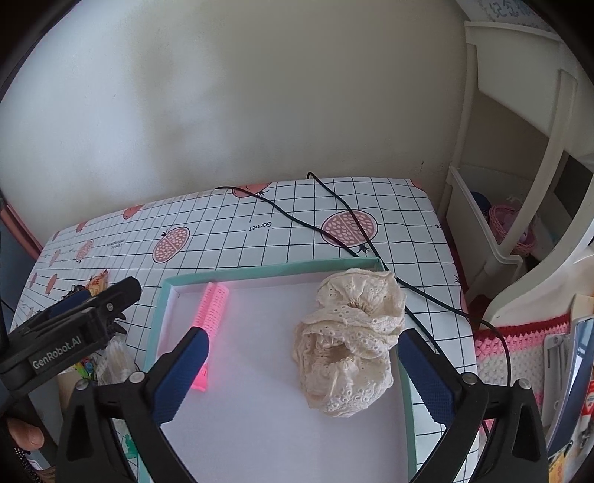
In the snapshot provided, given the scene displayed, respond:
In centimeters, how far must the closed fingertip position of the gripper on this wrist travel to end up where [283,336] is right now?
8.1

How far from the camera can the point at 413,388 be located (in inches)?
6.21

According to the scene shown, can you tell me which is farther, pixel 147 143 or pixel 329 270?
pixel 147 143

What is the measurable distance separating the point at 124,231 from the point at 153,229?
10.2 centimetres

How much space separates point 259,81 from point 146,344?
0.41 metres

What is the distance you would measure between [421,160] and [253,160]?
31.7cm

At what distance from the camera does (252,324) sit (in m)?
0.21

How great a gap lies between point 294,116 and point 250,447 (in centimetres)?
43.9

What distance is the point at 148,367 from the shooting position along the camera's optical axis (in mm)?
171

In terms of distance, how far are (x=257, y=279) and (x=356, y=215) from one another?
0.498 feet

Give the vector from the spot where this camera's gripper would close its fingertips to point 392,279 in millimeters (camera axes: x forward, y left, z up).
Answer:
(45, -73, 22)

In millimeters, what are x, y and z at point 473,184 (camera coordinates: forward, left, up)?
(324, -327, 148)

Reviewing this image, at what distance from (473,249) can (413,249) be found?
138 mm

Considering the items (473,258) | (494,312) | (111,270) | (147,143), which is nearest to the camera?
(494,312)

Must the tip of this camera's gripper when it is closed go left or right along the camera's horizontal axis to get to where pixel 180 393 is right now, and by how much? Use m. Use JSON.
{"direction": "left", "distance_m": 0.049}

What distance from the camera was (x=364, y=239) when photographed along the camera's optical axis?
0.26 metres

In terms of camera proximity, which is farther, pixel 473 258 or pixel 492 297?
pixel 473 258

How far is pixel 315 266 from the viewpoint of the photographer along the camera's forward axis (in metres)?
0.22

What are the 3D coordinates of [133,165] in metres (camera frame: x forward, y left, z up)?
(0.397, 0.400, 0.229)

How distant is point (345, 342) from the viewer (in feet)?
0.49

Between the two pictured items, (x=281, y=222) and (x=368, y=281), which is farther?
(x=281, y=222)

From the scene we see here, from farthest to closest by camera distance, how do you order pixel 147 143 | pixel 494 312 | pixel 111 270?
pixel 147 143 > pixel 111 270 > pixel 494 312

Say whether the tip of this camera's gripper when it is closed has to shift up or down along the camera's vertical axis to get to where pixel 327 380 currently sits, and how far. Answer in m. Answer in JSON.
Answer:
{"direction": "down", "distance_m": 0.042}

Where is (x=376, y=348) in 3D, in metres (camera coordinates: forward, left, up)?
(0.138, -0.050, -0.057)

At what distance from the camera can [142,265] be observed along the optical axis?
29.3cm

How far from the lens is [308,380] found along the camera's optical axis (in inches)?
6.30

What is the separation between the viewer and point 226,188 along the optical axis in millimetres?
367
